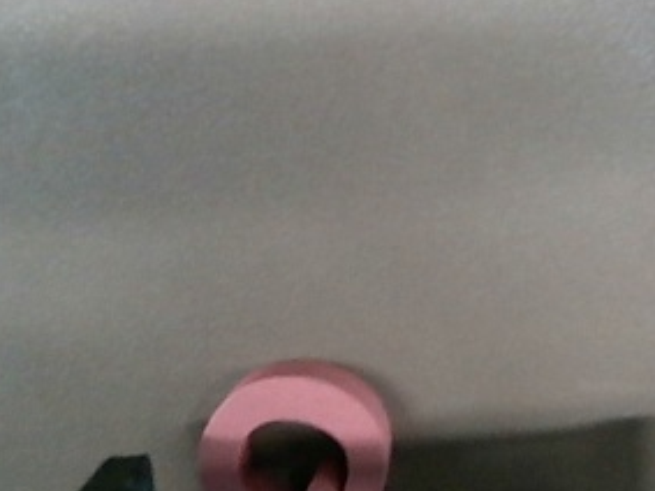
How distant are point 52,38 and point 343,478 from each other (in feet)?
0.294

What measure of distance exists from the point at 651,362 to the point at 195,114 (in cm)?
8.9

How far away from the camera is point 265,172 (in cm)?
15.5

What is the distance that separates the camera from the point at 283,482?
0.548ft

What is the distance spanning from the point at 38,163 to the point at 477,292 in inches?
3.05

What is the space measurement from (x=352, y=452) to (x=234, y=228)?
0.140ft

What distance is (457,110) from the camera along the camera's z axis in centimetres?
14.7

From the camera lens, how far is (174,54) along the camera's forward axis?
0.499 feet

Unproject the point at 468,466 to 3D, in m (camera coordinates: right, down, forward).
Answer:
(0.025, 0.039, 0.162)

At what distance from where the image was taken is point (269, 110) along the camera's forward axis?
0.152 metres

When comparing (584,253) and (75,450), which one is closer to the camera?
(584,253)

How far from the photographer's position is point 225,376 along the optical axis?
0.164 meters

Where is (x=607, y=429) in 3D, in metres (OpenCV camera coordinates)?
(0.049, 0.033, 0.157)

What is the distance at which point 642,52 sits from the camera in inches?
5.53

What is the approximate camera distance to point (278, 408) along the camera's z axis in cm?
15.6

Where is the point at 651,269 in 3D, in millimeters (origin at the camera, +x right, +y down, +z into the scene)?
(55, 5, 149)

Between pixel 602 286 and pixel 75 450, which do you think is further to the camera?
pixel 75 450

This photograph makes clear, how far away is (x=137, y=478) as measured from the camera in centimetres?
15.3

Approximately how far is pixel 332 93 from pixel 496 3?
0.031 metres

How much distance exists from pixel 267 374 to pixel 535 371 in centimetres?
4.6
